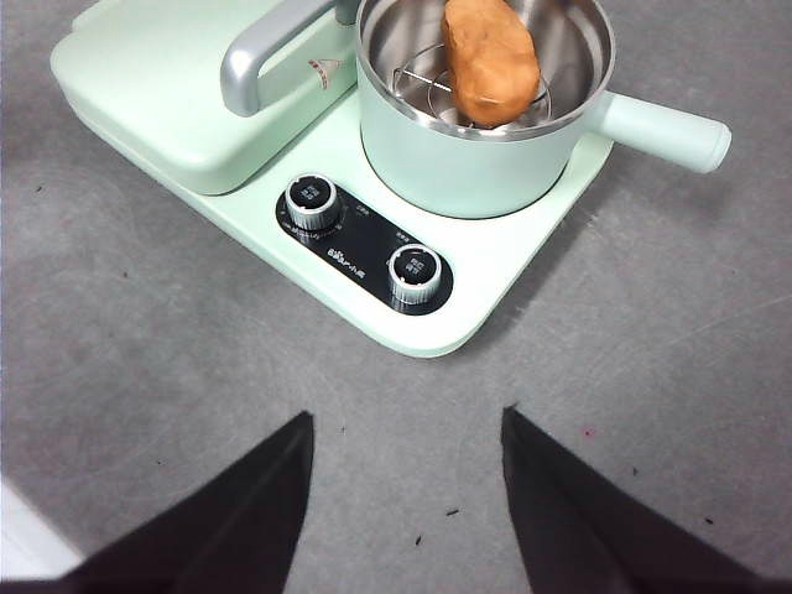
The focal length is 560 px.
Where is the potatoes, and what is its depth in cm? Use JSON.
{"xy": [491, 58], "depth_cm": 33.5}
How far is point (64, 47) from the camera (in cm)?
38.6
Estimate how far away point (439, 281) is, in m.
0.356
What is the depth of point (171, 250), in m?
0.425
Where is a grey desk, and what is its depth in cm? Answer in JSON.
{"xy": [150, 359], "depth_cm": 38.8}
